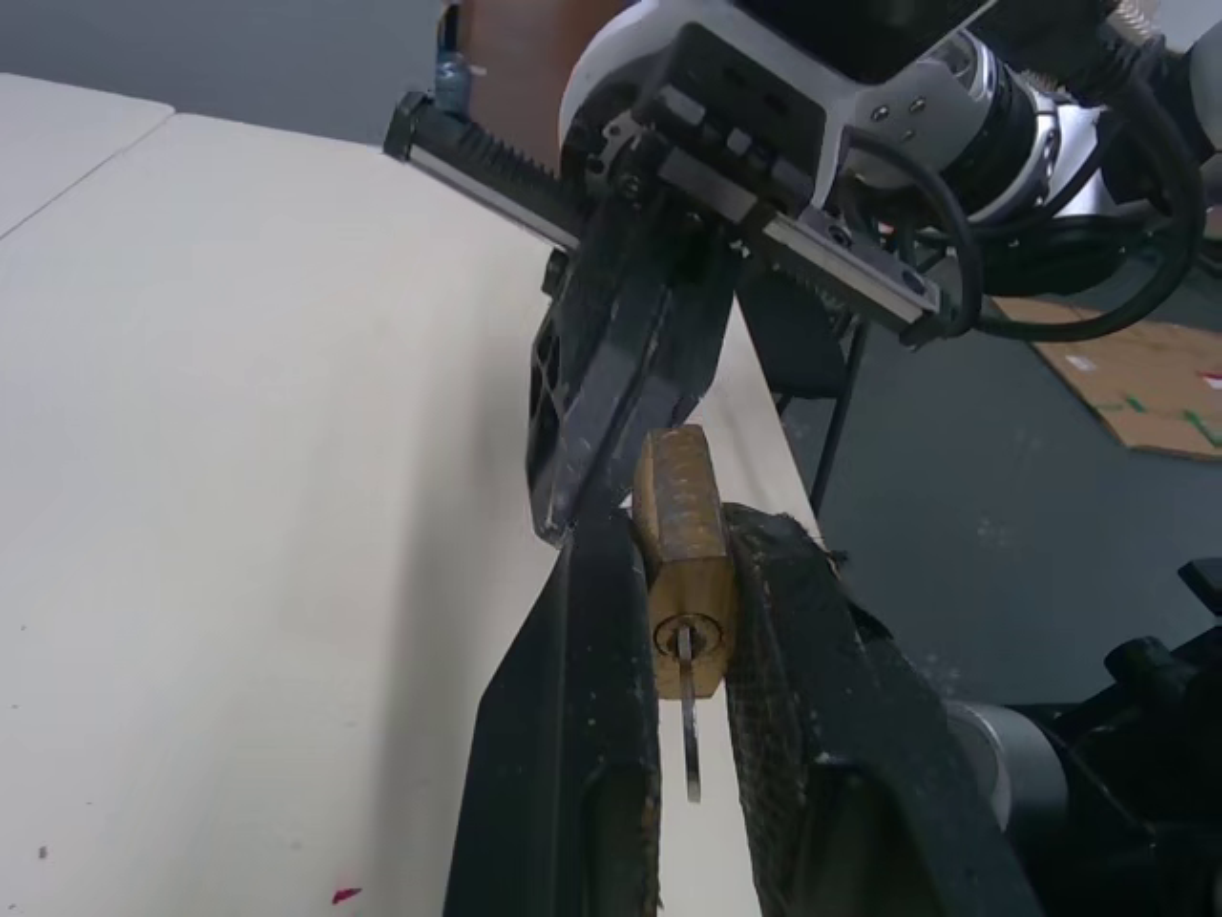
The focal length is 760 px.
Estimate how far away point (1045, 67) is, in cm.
15.0
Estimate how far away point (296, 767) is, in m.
0.20
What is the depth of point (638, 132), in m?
0.14
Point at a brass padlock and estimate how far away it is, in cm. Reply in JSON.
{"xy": [686, 556], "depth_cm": 8.3}
